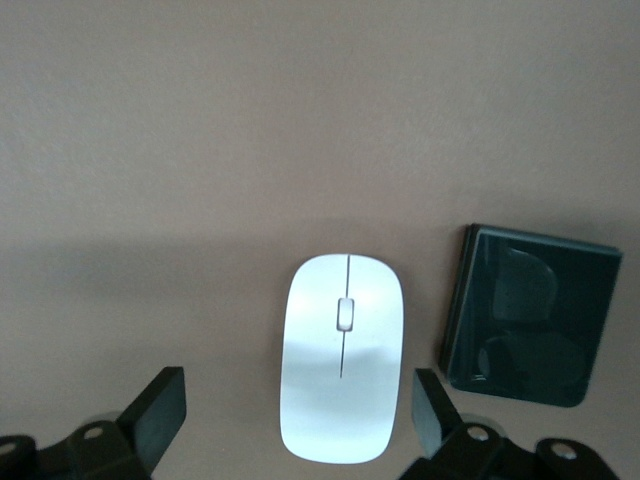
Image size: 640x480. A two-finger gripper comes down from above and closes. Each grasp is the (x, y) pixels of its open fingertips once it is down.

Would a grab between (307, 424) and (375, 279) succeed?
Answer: No

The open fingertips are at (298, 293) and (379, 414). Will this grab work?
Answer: No

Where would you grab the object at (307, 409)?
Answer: [[264, 351], [414, 359]]

